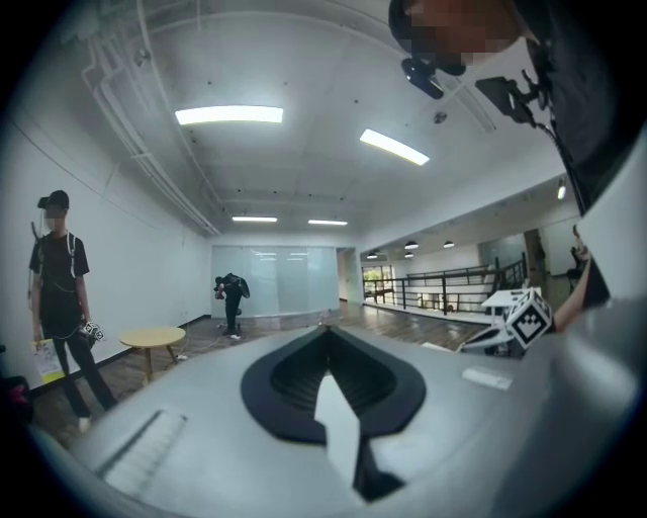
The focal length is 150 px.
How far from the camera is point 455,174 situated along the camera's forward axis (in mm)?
2280

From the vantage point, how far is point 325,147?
2608 mm

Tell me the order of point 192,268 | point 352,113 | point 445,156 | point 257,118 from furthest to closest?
point 192,268 > point 445,156 > point 352,113 > point 257,118

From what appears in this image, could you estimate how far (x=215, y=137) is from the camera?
1927 millimetres

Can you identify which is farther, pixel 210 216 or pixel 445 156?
pixel 210 216

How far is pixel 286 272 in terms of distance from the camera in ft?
15.495

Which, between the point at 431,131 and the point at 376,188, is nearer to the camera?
the point at 431,131

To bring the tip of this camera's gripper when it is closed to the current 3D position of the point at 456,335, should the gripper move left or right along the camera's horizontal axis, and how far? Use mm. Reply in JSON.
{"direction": "right", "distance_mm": 2104}

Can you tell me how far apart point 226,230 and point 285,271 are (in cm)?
228.1

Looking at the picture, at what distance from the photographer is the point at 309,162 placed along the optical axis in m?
2.982

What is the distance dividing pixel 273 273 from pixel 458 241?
233.39 inches

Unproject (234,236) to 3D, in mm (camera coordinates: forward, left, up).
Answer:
(4362, 2833, 612)

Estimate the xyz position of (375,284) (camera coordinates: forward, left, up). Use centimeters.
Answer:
(491.6, -166.4, -95.9)

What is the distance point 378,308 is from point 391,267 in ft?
5.337

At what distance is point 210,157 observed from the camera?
91.53 inches

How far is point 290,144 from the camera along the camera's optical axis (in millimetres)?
2450

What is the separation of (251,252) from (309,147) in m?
3.380

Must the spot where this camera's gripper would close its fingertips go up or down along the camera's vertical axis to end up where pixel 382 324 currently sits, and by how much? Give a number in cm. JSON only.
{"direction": "down", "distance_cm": 143.9}

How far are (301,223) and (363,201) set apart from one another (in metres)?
2.172

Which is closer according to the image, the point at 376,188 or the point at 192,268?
the point at 192,268

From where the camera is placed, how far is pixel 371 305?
5.056 meters

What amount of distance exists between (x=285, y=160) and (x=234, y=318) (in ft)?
11.626

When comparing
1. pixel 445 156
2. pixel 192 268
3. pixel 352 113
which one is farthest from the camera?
pixel 192 268

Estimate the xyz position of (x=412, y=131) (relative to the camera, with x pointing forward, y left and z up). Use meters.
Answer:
(2.077, -1.561, 2.229)

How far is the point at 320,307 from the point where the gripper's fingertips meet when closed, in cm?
504.6

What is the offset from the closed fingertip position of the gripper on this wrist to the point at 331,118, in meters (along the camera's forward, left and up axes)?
(1.879, -0.084, 2.252)

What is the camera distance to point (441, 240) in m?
4.310
